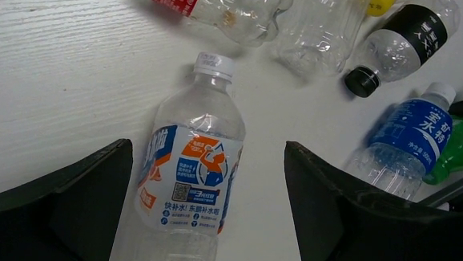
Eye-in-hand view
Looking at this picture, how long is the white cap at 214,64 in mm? Approx. 28 millimeters
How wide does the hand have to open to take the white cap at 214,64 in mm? Approx. 16 millimeters
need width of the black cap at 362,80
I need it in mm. Approx. 32 millimeters
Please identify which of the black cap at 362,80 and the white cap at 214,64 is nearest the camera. The white cap
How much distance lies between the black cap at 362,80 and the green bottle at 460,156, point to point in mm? Approx. 185 millimeters
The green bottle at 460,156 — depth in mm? Approx. 388 millimeters
